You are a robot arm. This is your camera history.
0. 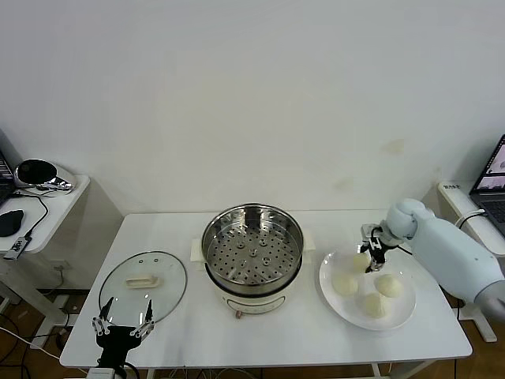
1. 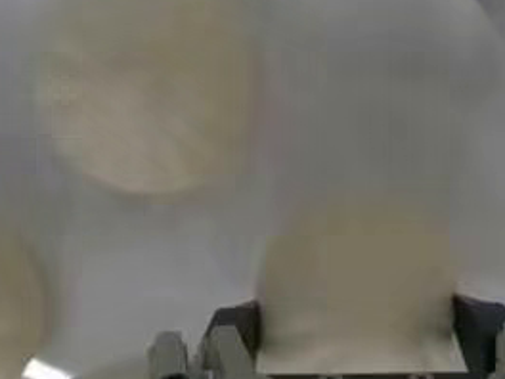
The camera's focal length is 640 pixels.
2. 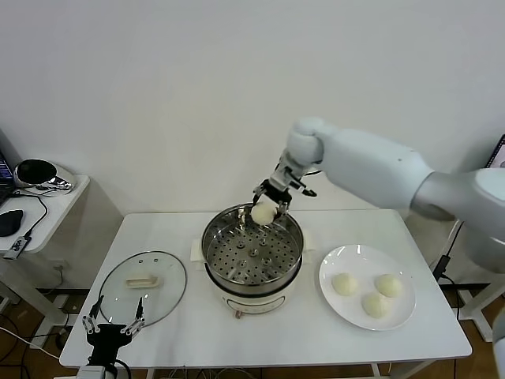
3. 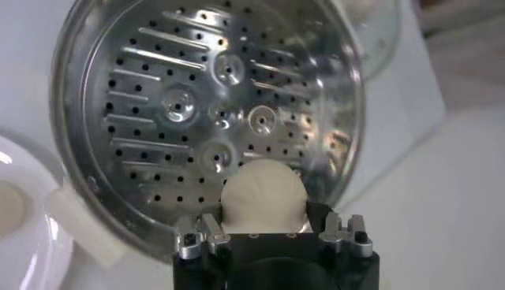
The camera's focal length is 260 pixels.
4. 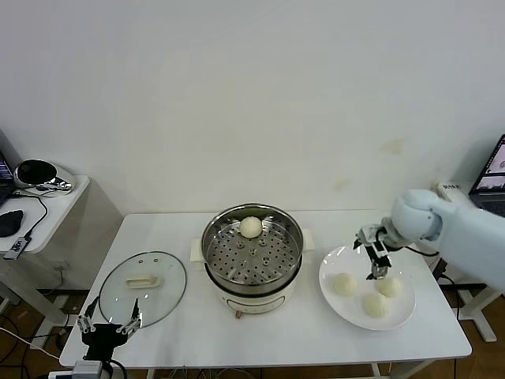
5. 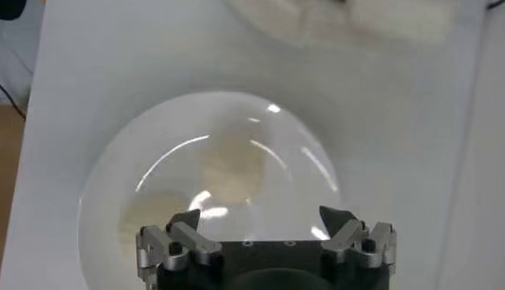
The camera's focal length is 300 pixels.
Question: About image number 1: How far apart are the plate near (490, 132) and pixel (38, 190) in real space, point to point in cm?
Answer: 17 cm

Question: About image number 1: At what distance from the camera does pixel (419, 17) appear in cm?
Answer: 23 cm

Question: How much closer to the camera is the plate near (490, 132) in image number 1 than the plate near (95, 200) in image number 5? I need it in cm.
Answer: 8 cm

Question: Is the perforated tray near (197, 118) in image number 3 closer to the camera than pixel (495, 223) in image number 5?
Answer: yes

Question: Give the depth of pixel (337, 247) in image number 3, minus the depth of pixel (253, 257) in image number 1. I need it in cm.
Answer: -10 cm

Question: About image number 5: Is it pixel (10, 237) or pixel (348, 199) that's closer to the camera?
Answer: pixel (10, 237)

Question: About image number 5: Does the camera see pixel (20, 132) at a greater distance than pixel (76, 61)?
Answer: yes

